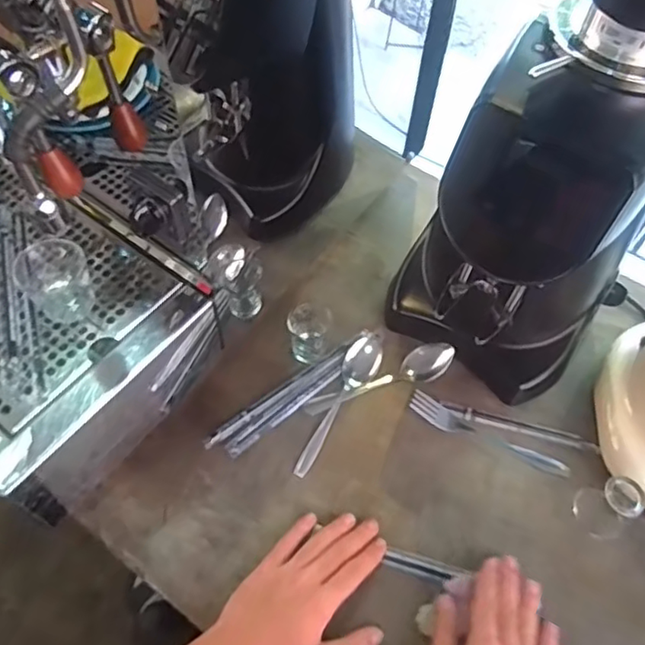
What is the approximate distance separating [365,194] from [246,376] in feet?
0.99

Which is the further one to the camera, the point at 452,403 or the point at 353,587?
the point at 452,403

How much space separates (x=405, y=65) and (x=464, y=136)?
3.615 ft

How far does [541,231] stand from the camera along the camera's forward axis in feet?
1.40

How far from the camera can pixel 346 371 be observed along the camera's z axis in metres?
0.65

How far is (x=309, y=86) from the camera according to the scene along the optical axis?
0.66 metres

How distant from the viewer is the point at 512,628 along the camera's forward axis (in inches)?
20.10

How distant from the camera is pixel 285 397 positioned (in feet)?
2.10

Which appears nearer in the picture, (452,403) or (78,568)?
(452,403)

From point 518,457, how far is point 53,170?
19.75 inches

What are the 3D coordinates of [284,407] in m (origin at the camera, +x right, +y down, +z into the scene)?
(-0.039, 0.088, 0.634)

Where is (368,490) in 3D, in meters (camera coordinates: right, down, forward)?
(0.046, 0.163, 0.599)

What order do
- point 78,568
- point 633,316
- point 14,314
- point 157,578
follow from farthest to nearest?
point 78,568 → point 633,316 → point 157,578 → point 14,314

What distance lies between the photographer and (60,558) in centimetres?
129.7

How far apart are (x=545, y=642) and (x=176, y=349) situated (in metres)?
0.44

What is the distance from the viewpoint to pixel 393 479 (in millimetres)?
603

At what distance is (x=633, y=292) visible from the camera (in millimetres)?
713

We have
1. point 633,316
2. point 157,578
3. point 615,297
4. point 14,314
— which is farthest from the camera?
point 633,316

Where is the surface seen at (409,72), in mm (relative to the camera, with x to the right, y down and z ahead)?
(213, -611, 1407)

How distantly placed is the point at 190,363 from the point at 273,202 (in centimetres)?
22.2

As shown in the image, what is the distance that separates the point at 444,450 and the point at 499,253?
24.6 cm

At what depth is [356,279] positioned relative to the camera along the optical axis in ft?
2.36

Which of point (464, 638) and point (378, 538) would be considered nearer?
point (464, 638)
